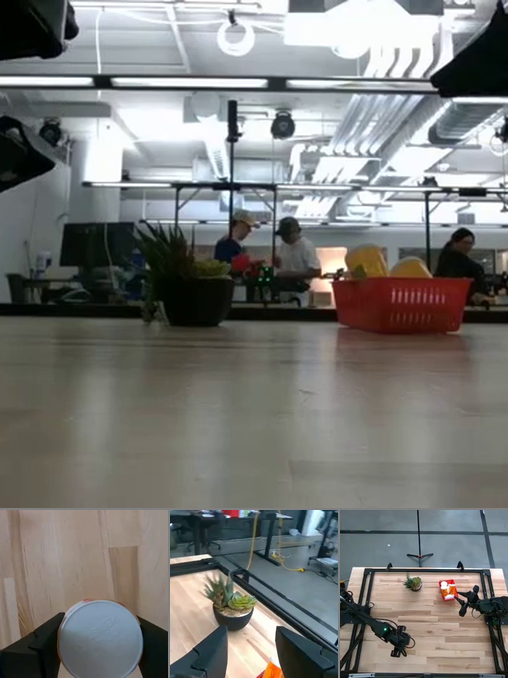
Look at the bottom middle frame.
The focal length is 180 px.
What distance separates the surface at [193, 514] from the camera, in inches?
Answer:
About 86.4 inches from the camera.
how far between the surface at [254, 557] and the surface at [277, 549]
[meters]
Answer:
Estimated: 0.684 meters.
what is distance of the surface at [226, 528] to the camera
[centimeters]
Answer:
Around 367.2 centimeters.
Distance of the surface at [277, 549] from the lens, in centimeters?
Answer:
Approximately 392.2 centimeters.
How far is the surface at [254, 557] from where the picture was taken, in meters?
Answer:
Estimated at 3.513 meters.
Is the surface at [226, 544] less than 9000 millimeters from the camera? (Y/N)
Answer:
Y
